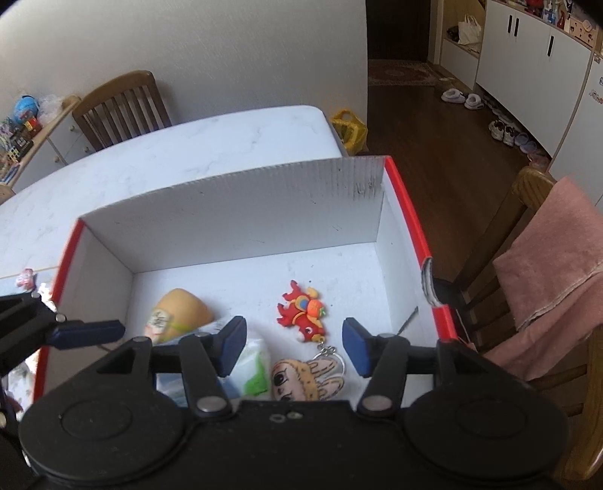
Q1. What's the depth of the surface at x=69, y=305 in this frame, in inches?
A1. About 6.9 inches.

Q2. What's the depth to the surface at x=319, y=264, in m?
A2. Maybe 0.264 metres.

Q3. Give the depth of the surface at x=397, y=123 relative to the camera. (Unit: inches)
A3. Somewhere near 62.4 inches.

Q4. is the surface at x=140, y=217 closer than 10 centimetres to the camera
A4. nope

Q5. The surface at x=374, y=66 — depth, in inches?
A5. 82.0 inches, roughly.

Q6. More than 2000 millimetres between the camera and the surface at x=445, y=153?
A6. nope

